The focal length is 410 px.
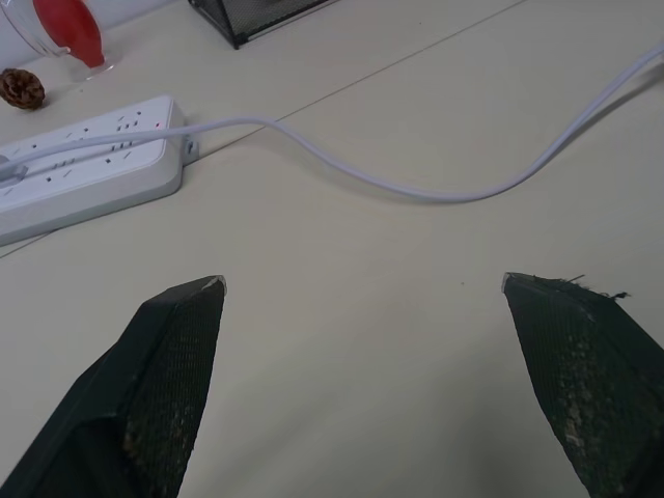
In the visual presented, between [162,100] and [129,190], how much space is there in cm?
7.6

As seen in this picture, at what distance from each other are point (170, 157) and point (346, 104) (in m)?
0.12

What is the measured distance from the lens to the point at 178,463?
71 millimetres

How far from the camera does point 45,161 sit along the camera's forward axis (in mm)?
273

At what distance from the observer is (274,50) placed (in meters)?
0.38

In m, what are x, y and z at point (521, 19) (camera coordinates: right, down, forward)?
(0.147, -0.180, 0.314)

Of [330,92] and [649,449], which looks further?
[330,92]

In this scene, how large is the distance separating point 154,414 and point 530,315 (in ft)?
0.25

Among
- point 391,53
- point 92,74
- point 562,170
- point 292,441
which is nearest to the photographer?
point 292,441

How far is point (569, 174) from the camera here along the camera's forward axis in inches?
7.93

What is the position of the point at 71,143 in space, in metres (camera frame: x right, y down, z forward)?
(-0.174, -0.071, 0.269)

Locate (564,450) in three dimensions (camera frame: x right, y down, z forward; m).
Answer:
(0.044, 0.038, 0.077)

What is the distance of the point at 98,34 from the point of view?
0.42 m

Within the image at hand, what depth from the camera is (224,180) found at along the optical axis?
26.4 centimetres

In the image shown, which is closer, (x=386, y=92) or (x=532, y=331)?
(x=532, y=331)

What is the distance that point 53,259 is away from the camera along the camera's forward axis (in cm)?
25.2

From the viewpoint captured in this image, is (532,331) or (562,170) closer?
(532,331)

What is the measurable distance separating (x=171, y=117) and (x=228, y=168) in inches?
2.13

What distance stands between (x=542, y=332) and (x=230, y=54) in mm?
398

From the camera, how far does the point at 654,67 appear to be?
0.24m

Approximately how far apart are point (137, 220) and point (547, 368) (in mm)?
248

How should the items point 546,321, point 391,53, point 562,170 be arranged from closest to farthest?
point 546,321, point 562,170, point 391,53

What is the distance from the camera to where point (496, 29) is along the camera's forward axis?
0.31 m
